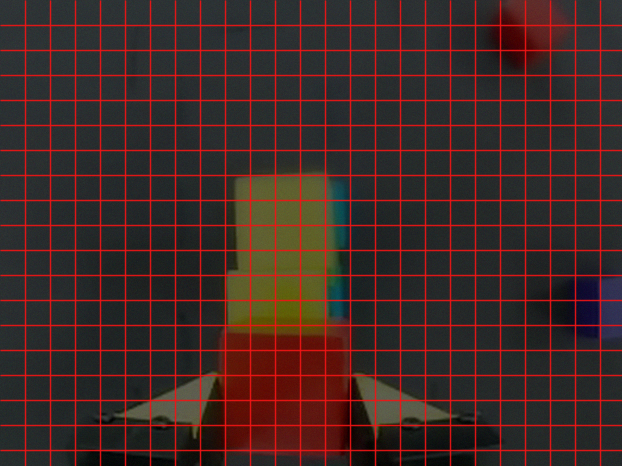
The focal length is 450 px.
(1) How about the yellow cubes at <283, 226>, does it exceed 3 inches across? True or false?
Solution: False
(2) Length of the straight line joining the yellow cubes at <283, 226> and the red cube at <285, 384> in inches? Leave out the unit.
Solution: 2
